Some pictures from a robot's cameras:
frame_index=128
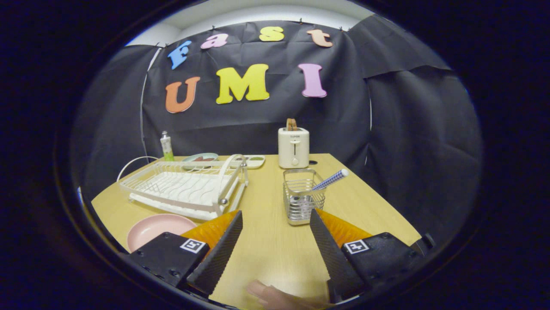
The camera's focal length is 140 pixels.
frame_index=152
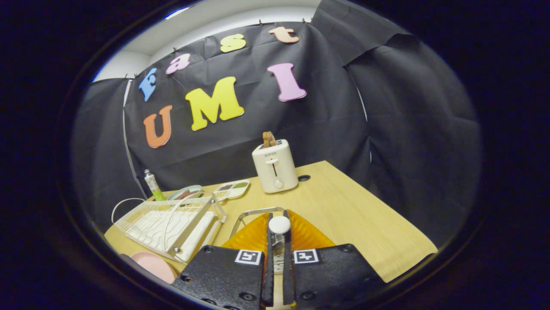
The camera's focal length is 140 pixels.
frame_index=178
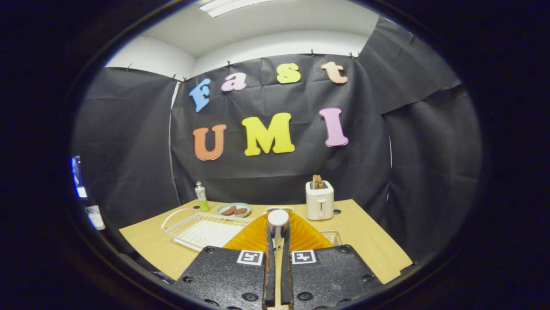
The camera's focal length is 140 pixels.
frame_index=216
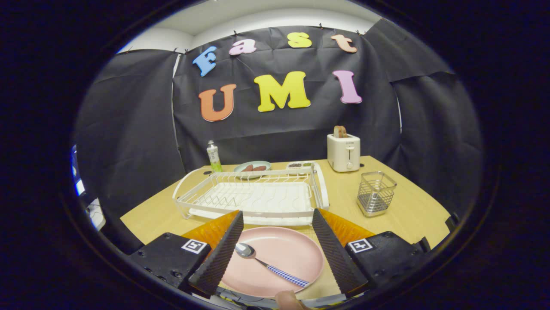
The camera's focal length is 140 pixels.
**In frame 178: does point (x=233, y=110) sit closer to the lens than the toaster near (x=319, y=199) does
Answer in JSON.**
{"estimate": false}

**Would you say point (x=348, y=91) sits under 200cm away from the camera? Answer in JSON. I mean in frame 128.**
{"estimate": true}

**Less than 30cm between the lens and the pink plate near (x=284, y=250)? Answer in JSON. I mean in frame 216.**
{"estimate": true}

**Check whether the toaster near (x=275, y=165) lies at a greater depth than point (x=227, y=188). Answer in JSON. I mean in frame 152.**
{"estimate": false}

